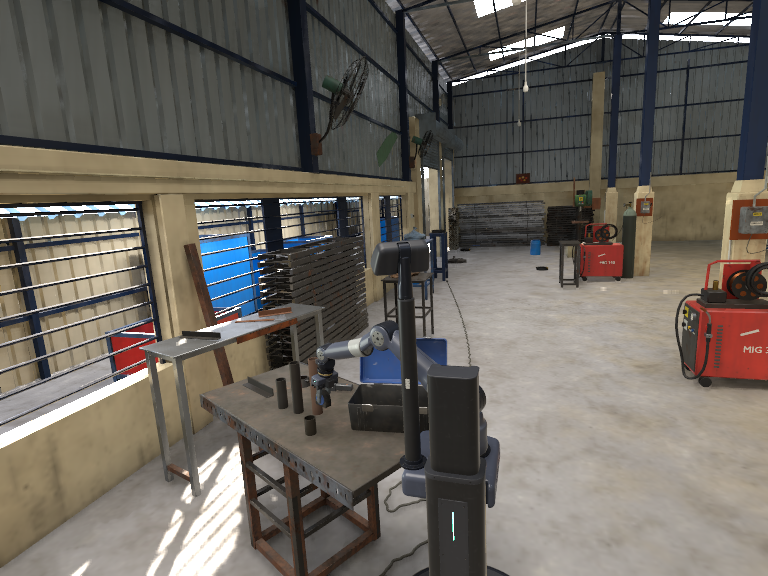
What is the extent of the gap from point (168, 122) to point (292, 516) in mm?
2984

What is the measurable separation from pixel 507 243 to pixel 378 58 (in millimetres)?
8307

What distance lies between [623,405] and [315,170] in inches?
159.70

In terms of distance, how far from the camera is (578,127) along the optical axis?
14.41 m

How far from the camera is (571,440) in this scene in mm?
3188

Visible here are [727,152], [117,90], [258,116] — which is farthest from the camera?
[727,152]

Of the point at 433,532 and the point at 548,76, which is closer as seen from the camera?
the point at 433,532

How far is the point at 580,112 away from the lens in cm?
1432.0

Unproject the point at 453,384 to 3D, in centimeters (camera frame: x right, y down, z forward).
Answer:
(18.6, 25.8, 120.8)

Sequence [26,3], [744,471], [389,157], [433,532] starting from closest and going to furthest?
[433,532] → [26,3] → [744,471] → [389,157]

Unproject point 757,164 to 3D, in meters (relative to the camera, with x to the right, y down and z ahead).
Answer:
(3.695, -1.222, 4.466)

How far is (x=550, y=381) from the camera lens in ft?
13.76

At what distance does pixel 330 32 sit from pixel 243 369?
4.82 metres

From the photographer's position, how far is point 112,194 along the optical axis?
289.8cm

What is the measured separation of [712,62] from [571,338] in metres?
12.76

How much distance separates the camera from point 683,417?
3420mm

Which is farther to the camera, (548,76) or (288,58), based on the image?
(548,76)

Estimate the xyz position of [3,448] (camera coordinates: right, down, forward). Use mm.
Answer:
(-1943, 819, 2304)

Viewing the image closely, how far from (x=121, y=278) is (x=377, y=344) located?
18.252 ft

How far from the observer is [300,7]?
505.5cm

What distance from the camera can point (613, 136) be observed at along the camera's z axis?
11732 millimetres

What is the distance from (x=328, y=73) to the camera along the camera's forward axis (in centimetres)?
622.8

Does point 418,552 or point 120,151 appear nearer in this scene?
point 418,552
